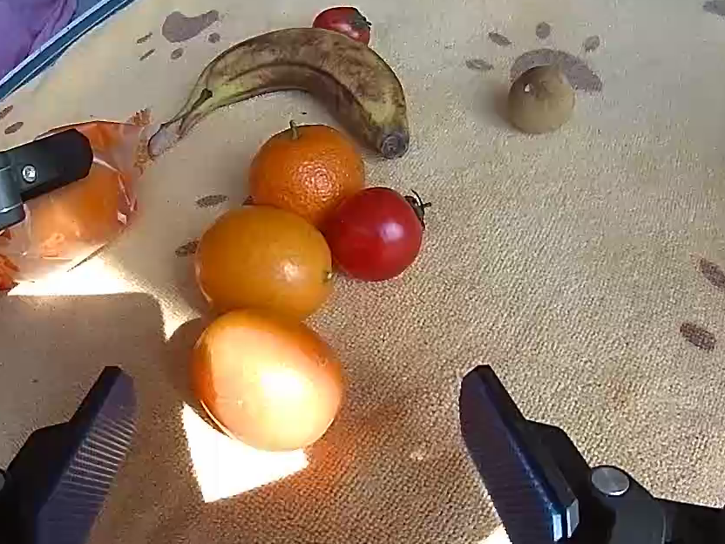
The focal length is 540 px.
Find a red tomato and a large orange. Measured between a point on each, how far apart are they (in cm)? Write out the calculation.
Red tomato: at (374, 234), depth ~ 16.1 cm
Large orange: at (262, 257), depth ~ 15.5 cm
Gap across the image ~ 3.4 cm
Depth gap = 16.1 - 15.5 = 0.6 cm
Straight-line distance = sqrt(gap across the image**2 + depth gap**2) = sqrt(3.4**2 + 0.6**2) = 3.5 cm
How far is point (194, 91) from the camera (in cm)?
25.6
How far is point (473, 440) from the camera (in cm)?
10.0
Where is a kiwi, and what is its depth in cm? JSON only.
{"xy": [543, 96], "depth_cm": 18.4}
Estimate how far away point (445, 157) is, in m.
0.203
